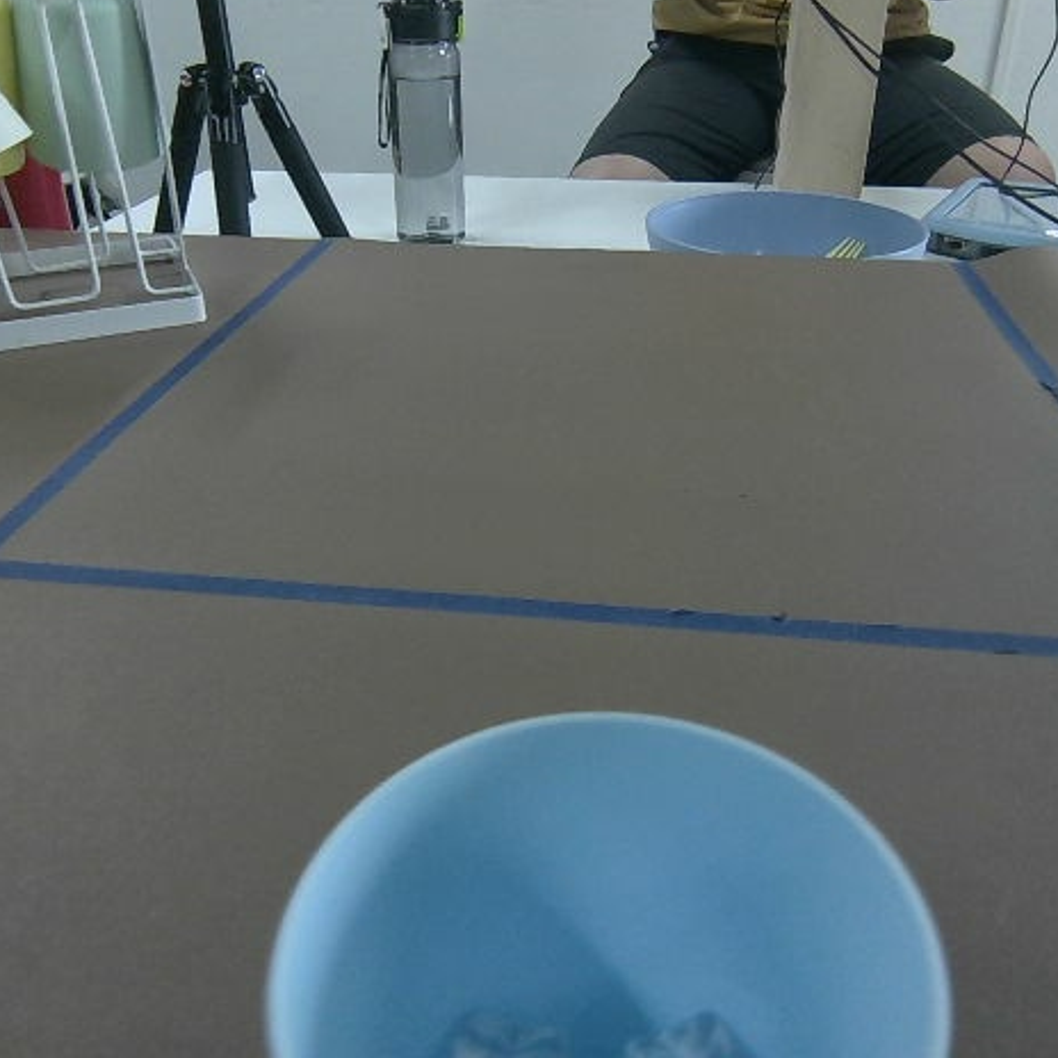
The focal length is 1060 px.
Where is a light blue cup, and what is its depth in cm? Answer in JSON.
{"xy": [600, 876], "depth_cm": 16.6}
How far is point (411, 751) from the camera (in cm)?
27.7
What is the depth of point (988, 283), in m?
0.616
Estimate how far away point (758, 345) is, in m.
0.533
